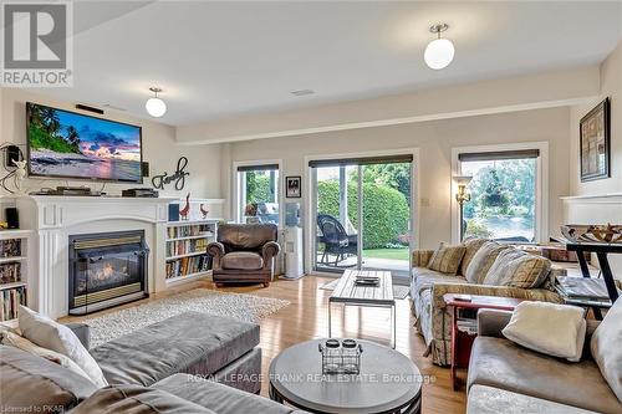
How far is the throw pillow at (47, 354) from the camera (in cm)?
120.2
